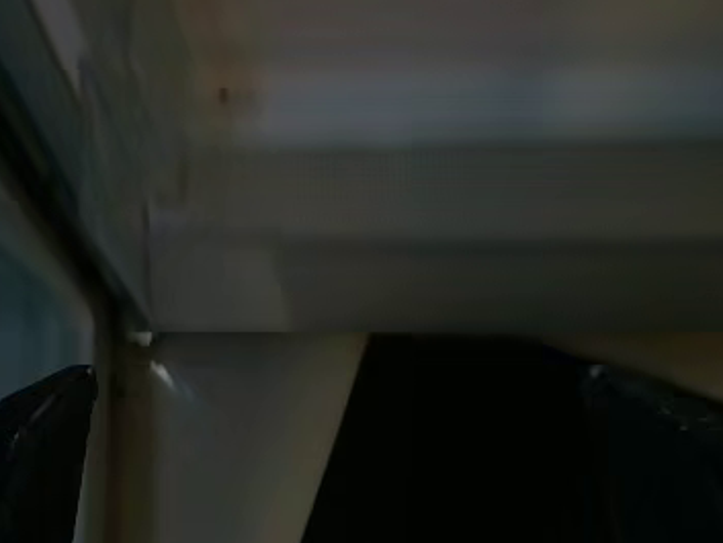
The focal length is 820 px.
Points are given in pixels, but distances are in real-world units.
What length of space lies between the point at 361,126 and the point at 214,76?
0.065 m

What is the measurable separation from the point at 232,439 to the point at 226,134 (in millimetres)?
339

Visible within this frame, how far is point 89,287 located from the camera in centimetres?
52.3

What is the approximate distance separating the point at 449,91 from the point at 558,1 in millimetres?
54

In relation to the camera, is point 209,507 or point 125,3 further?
point 209,507

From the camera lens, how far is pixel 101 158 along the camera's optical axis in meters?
0.283

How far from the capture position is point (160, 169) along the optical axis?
1.101ft

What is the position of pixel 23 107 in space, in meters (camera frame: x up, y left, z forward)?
(0.065, 0.133, 0.312)

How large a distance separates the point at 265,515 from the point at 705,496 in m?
0.559

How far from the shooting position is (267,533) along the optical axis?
0.603 m

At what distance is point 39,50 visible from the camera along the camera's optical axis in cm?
25.4

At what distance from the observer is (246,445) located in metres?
0.624

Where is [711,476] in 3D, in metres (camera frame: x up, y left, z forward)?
(-0.020, -0.034, 0.082)

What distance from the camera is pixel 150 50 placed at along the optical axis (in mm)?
292

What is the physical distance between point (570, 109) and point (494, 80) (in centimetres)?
3.6

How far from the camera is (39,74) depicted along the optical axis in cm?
27.2

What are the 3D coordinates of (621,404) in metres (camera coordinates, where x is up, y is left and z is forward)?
(-0.016, -0.032, 0.103)

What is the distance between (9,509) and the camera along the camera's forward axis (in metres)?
0.074

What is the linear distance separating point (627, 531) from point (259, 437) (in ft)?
1.803
